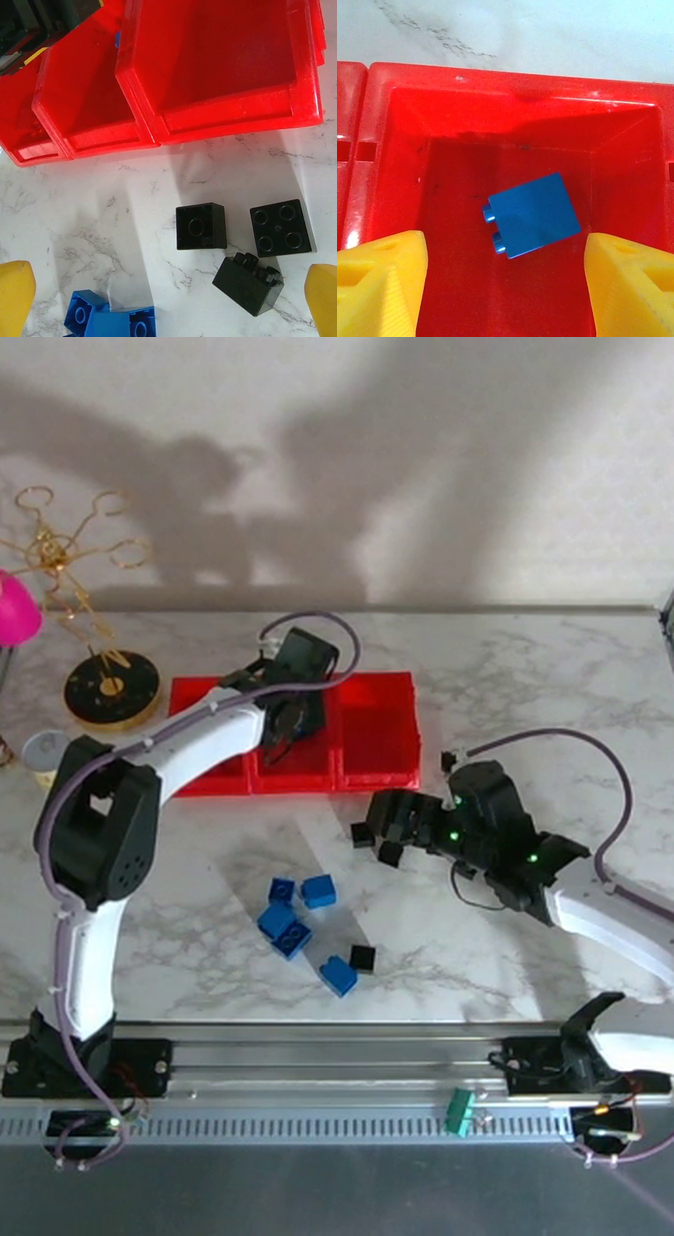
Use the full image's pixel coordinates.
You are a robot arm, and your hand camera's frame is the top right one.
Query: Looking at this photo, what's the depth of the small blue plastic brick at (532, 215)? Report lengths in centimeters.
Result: about 14.5 cm
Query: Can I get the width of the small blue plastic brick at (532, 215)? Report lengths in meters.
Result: about 0.037 m
